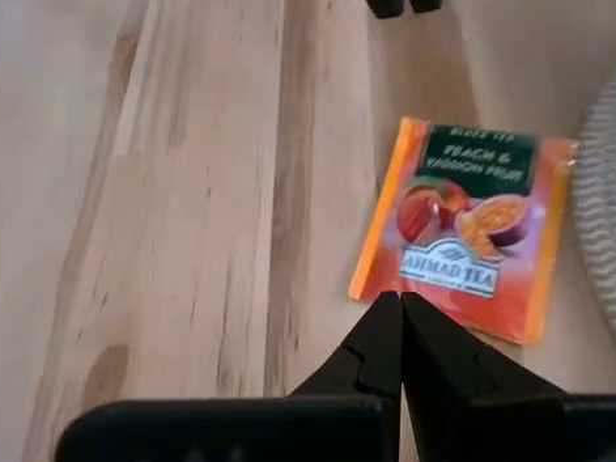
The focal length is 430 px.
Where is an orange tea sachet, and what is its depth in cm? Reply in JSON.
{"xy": [459, 248], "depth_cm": 14.7}
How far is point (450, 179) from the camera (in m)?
0.158
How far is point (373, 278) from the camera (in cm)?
15.1
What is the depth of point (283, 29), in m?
0.219
